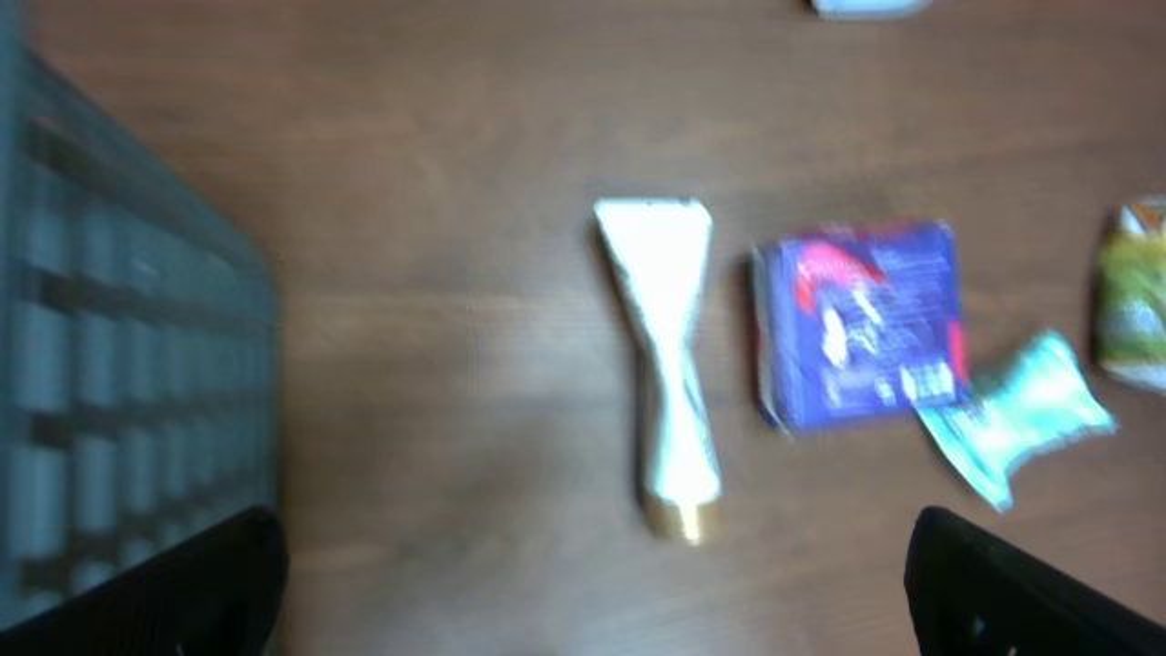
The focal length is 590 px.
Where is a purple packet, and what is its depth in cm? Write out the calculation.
Position in the image: (857, 288)
Endpoints: (758, 334), (961, 314)
Apparent size = sqrt((961 - 758)^2 + (334 - 314)^2) = 204 px
Actual size ≈ 13.0 cm
Distance from the camera = focal length * actual size / apparent size = 590 * 13.0 / 204 = 37.6 cm
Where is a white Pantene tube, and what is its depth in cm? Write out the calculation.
Position in the image: (658, 230)
Endpoints: (653, 199), (665, 536)
Apparent size = sqrt((665 - 653)^2 + (536 - 199)^2) = 337 px
Actual size ≈ 21.2 cm
Distance from the camera = focal length * actual size / apparent size = 590 * 21.2 / 337 = 37.1 cm
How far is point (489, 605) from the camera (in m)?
0.39
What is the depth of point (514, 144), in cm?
40.6
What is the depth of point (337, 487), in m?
0.38
